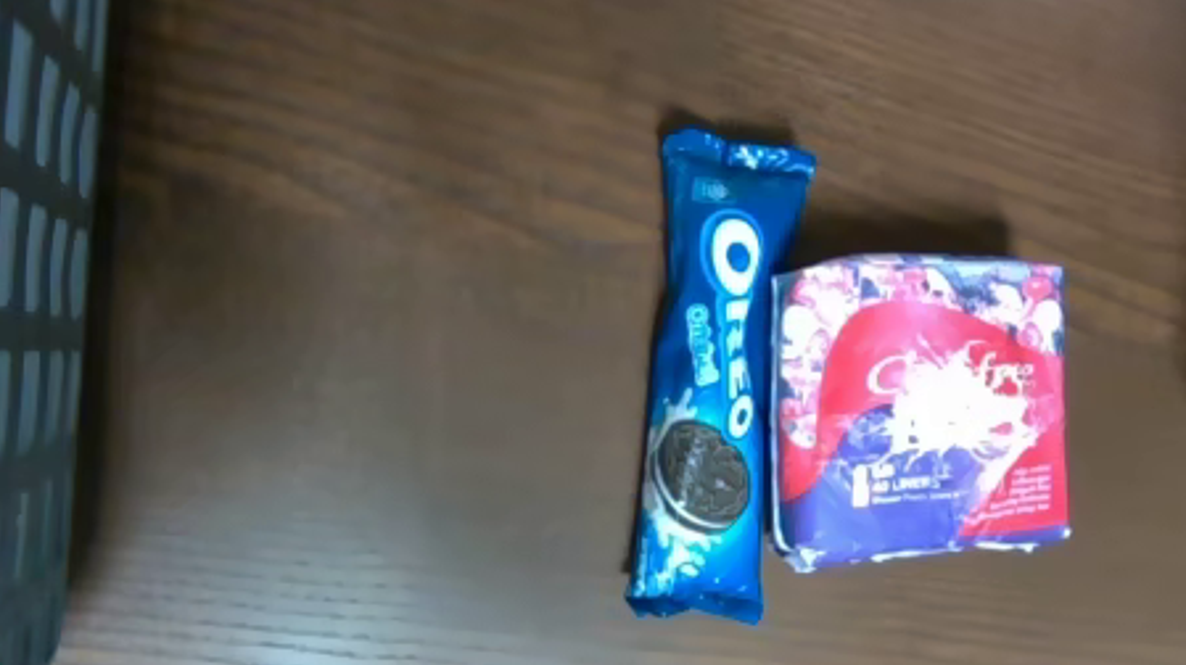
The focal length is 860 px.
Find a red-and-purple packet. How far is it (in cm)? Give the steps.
Position in the image: (917, 339)
Endpoints: (915, 258), (922, 553)
Size in pixels = √((922 − 915)² + (553 − 258)²) = 295 px
Physical size ≈ 11.9 cm
Distance from the camera = focal length × physical size / size in pixels = 860 × 11.9 / 295 = 34.7 cm
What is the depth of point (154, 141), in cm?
29.5
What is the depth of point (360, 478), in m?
0.328
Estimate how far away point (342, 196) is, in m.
0.316
